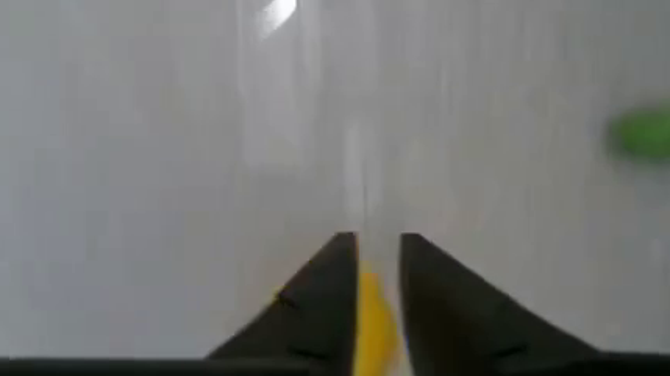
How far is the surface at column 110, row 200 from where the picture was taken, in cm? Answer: 21.9 cm or so.
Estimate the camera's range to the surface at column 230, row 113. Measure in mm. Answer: The depth is 228 mm.
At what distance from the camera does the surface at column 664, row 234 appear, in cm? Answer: I'd estimate 25.3 cm.
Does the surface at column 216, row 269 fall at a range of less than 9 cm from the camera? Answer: no
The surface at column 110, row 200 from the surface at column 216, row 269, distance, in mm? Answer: Close to 55 mm.
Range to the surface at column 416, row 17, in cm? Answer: 24.2 cm, roughly.
